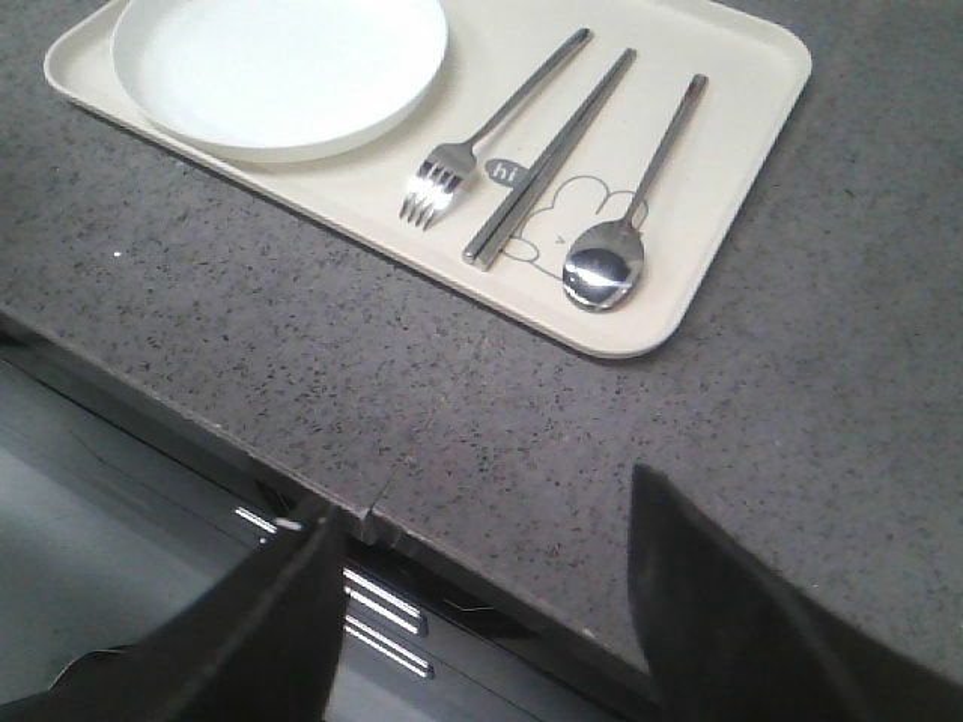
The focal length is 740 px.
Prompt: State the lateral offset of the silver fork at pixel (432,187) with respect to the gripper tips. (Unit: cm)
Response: left by 2.8 centimetres

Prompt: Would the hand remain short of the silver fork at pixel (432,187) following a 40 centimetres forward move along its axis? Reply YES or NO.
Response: NO

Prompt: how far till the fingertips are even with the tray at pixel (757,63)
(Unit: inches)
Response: 15.0 inches

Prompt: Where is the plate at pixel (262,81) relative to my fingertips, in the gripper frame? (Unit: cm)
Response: left by 12.5 centimetres / up by 6.2 centimetres / forward by 34.2 centimetres

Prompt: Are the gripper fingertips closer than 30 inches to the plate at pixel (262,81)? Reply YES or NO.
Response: YES

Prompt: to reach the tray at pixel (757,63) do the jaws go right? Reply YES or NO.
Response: YES

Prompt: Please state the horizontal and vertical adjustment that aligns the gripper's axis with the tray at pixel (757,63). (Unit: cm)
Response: right by 16.2 centimetres / up by 7.1 centimetres

